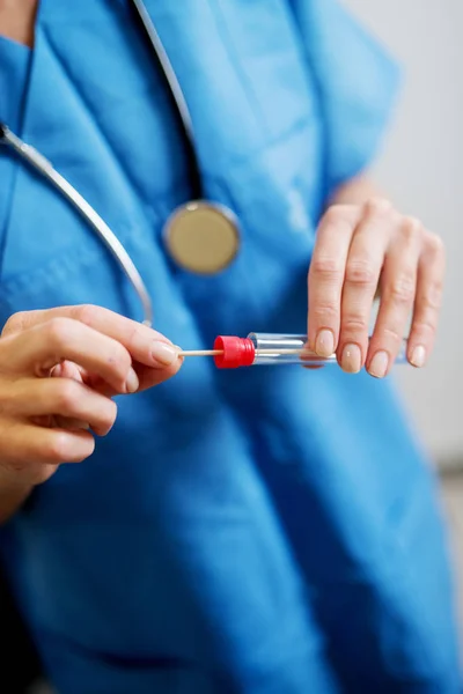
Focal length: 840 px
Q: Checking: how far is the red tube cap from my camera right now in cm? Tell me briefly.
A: 43.9 centimeters from the camera.
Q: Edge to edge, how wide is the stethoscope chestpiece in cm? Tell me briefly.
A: 4.4 centimeters wide.
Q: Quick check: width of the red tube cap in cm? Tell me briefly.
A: Something like 1.7 centimeters.
